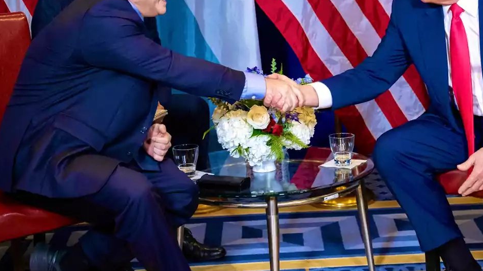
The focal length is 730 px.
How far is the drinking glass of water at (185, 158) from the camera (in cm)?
278.1
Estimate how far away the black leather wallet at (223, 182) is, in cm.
258.8
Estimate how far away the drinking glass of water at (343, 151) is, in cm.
281.6
